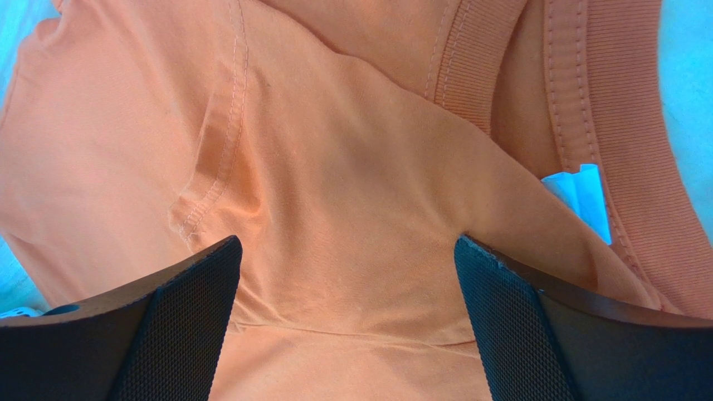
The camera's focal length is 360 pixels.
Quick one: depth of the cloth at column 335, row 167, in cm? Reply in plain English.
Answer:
The cloth at column 335, row 167 has a depth from the camera of 15.7cm.
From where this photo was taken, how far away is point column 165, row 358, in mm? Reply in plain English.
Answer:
Measured from the camera, point column 165, row 358 is 91mm away.
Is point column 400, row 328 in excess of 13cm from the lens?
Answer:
yes
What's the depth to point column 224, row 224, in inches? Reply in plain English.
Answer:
The distance from the camera to point column 224, row 224 is 7.9in.
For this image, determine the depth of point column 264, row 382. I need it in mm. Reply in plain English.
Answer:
The depth of point column 264, row 382 is 255mm.
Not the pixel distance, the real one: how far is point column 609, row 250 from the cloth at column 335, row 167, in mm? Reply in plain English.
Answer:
The distance separating point column 609, row 250 and the cloth at column 335, row 167 is roughly 106mm.
